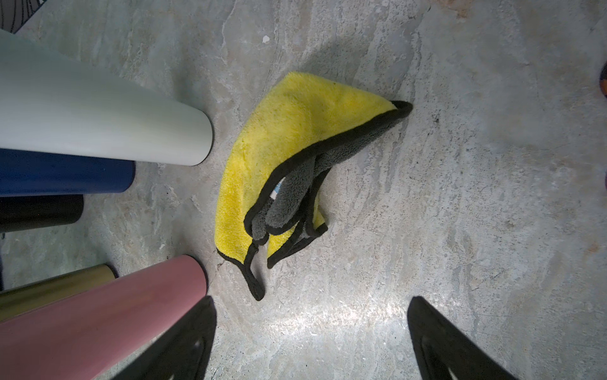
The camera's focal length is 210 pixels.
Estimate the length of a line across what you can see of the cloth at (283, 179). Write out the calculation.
True size ≈ 19.3 cm
Opposite edges: (227, 260), (349, 86)
Size in the image = √((349 − 227)² + (260 − 86)²) = 213 px
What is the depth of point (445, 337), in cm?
6.9
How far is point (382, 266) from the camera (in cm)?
20.1
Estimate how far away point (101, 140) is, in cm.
16.3
